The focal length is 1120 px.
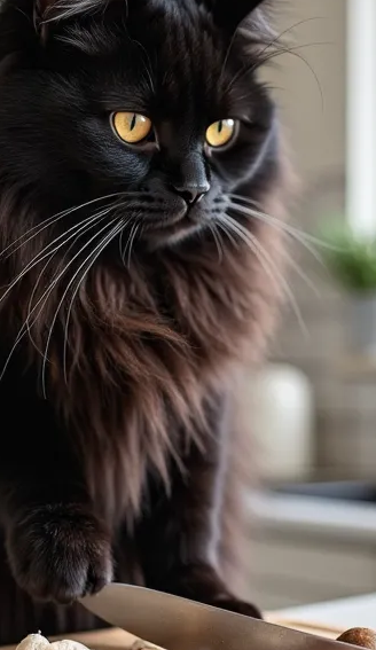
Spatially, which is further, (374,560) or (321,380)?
(321,380)

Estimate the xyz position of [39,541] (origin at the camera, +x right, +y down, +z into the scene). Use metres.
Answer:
(-0.12, 0.18, 0.89)

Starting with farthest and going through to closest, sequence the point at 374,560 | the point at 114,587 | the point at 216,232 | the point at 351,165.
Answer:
the point at 351,165 → the point at 374,560 → the point at 216,232 → the point at 114,587

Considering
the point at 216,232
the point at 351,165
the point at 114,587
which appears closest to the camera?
the point at 114,587

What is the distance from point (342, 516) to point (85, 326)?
1.22 m

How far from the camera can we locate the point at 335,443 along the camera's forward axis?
296 cm

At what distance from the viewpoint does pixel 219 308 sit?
3.75ft

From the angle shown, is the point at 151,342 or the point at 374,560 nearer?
the point at 151,342

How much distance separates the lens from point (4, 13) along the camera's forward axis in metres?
1.04

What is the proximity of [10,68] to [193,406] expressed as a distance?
0.36 m

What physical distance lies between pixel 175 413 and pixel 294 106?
6.89 feet

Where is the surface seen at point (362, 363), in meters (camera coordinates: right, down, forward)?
(0.43, 0.10, 2.79)

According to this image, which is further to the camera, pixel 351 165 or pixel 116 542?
pixel 351 165

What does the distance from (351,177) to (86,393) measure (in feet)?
6.48

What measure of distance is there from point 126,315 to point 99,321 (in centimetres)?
3

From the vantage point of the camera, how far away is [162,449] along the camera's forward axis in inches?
43.2

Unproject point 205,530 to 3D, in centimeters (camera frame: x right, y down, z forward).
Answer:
(2, 21, 112)

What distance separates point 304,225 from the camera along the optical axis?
3072 mm

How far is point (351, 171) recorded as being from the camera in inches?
114

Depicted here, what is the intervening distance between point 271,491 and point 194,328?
4.67 feet

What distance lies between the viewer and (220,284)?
114cm

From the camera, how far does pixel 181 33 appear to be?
3.26ft

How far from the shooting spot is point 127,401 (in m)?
1.06
